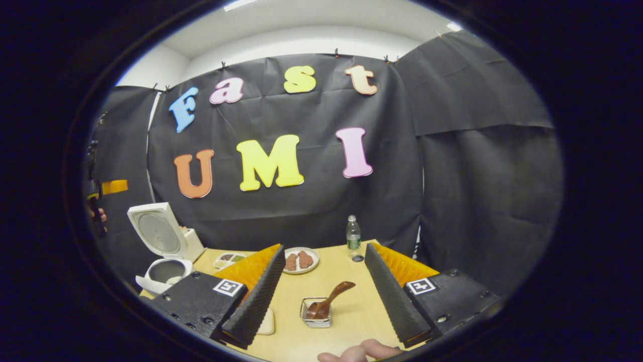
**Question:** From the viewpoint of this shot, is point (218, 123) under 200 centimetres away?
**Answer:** yes

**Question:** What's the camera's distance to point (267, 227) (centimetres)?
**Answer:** 82.3 centimetres

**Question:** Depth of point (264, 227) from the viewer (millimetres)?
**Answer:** 821 millimetres

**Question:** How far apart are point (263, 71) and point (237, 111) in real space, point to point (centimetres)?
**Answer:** 37.7 centimetres

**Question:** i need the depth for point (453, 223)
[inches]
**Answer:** 23.5 inches

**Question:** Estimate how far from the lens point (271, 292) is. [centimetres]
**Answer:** 8.8 centimetres

